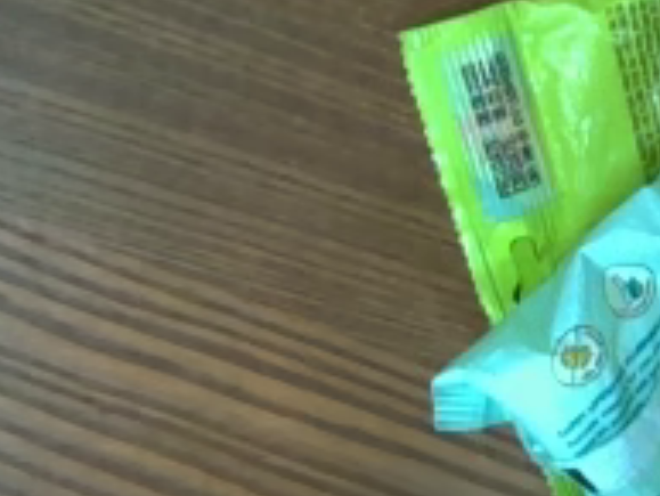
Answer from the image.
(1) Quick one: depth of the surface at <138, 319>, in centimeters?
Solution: 25.3 centimeters.
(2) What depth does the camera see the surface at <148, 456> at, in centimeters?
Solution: 26.4 centimeters.
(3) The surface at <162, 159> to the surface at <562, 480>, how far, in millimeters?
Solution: 118 millimeters.
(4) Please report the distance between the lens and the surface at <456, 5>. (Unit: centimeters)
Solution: 23.5 centimeters.
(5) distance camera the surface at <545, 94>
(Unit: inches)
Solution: 9.1 inches.
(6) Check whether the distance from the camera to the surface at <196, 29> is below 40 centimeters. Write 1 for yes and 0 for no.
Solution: 1
